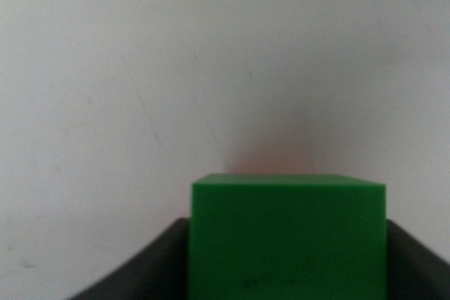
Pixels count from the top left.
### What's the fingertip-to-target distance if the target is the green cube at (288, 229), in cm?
3.0 centimetres

